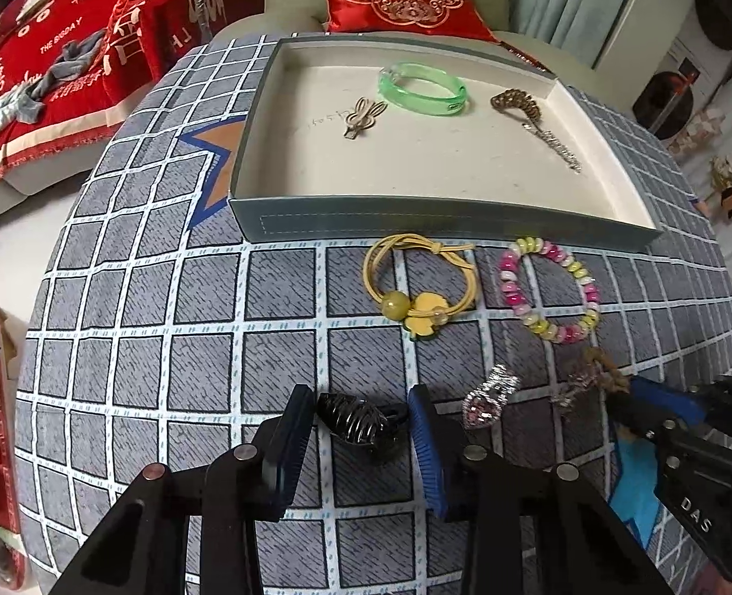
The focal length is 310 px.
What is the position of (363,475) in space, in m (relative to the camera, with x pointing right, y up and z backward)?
(-0.001, -0.075, -0.117)

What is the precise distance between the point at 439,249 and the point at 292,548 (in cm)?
15.7

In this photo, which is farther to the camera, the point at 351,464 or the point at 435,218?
the point at 435,218

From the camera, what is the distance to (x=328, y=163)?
17.7 centimetres

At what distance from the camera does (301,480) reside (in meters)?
0.114

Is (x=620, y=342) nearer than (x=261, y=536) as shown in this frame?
No

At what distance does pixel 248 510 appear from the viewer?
5.8cm

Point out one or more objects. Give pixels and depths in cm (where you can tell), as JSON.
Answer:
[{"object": "pink crystal clip", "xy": [489, 401], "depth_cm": 12.7}, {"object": "green bangle", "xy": [423, 90]}, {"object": "bunny clip", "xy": [362, 117], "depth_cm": 19.6}, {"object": "silver pin", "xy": [558, 149], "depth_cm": 21.2}, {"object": "flower", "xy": [420, 285], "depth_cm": 15.3}, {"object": "brown spiral tie", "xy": [518, 102]}]

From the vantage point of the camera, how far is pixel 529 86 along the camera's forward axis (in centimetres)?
24.9

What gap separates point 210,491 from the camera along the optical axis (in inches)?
2.26

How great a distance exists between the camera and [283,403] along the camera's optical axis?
0.126 meters

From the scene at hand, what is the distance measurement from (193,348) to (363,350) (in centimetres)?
8.2

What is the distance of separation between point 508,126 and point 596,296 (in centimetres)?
15.8

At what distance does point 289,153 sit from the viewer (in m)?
0.179

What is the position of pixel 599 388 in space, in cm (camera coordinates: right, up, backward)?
(13.7, -5.1, -13.9)

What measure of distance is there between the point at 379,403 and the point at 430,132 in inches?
7.14

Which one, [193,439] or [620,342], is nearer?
[193,439]

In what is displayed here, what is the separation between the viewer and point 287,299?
0.476 ft
